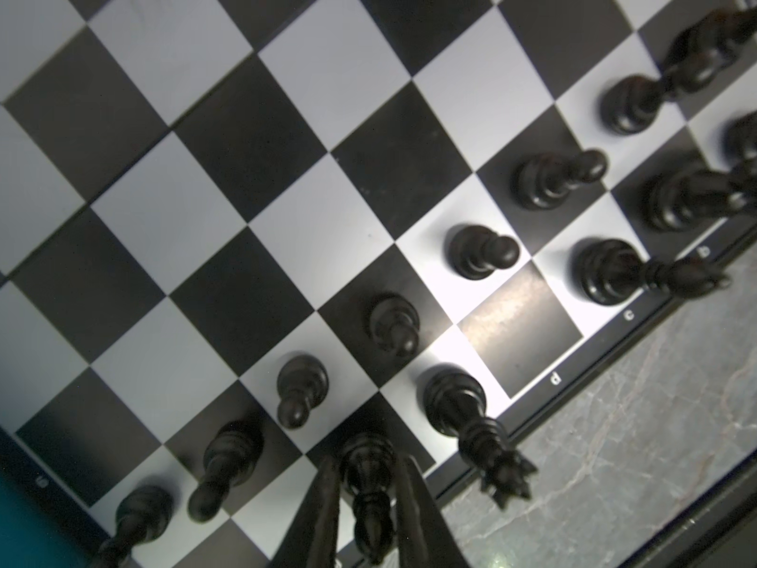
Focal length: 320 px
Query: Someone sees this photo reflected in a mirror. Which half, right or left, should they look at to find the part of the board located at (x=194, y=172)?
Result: Right
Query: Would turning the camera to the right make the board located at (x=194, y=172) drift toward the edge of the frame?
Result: Yes
